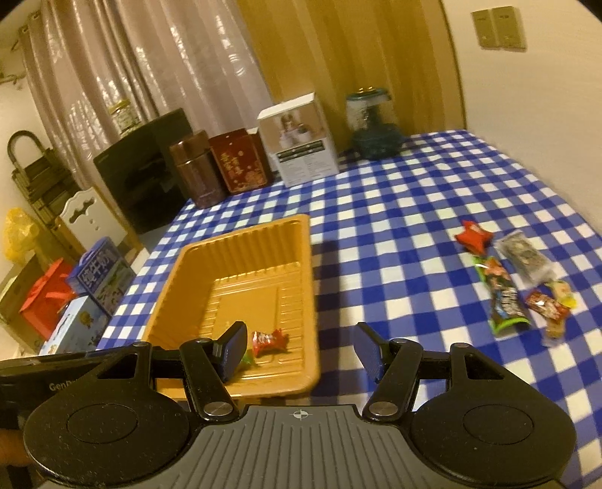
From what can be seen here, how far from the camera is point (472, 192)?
16.38 inches

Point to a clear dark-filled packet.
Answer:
(525, 260)

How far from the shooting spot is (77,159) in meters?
1.556

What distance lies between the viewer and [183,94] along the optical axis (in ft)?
4.396

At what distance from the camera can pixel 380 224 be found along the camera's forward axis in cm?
43.2

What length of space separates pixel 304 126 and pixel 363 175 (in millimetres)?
164

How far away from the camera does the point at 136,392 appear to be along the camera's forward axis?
56mm

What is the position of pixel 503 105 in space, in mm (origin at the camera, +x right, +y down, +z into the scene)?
(435, -329, 413)

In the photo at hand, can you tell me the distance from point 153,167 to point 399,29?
2.814 ft

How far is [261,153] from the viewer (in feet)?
2.168

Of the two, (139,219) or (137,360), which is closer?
(137,360)

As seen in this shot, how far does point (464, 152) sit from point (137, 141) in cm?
96.4

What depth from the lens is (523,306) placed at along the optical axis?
0.749 ft

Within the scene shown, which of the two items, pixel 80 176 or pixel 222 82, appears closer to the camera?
pixel 222 82

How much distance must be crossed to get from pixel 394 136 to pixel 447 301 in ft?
1.466

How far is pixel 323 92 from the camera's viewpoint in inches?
24.47

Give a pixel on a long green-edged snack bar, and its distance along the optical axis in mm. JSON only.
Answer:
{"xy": [502, 297], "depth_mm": 236}

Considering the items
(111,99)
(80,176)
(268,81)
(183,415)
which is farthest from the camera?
(80,176)

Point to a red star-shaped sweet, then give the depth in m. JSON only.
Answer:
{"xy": [473, 236], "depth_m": 0.307}

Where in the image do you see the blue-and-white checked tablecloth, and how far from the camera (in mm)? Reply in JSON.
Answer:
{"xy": [414, 226], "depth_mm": 401}

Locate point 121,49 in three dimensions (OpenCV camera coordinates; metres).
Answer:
(-1.060, -1.254, 1.055)
